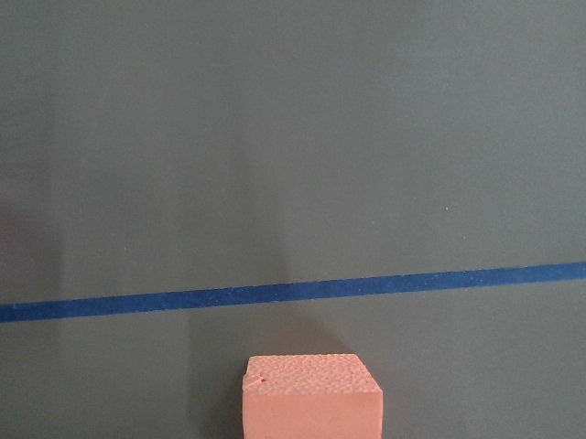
Estimate depth: the surface at (461, 390). Report lengths in centimeters.
~22.5cm.

From this vantage point, how far off is the surface at (92, 252) in centimeters?
~22.1cm.

How far off is the surface at (287, 226) from whoever took this picture in centimeters?
~22.6cm.

What depth would a depth sensor at the camera report for the surface at (37, 414) in centimeters?
~21.5cm.

What depth does the camera see the surface at (49, 392) at in centimeters?
~21.6cm.

Is the surface at (92, 296) in excess of 30cm from the lens?
No.

How far off is the surface at (15, 422) from whoever took this picture in centimeters?
~21.5cm.

Work out how far the surface at (287, 226) is from the surface at (49, 392). Report lengths in centimeters.
~14.8cm.

